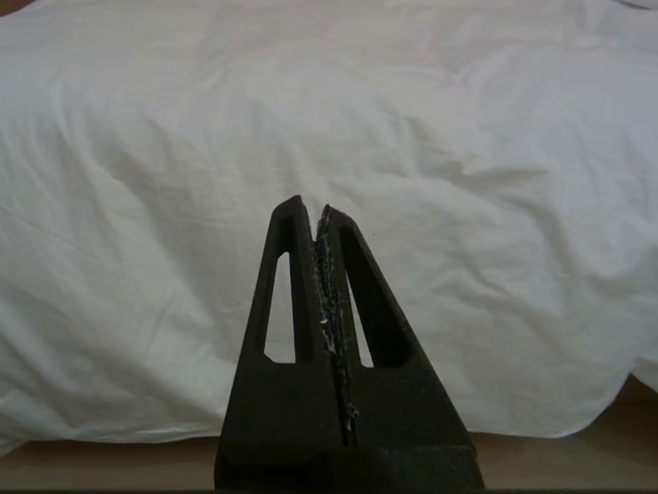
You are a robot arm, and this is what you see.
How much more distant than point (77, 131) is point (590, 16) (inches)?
15.6 inches
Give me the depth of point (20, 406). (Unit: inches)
21.7 inches
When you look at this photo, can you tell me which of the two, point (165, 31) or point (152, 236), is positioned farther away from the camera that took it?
point (165, 31)
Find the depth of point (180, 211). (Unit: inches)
19.6 inches
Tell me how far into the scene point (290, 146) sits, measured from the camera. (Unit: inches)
19.7 inches
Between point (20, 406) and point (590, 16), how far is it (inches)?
42.5 inches
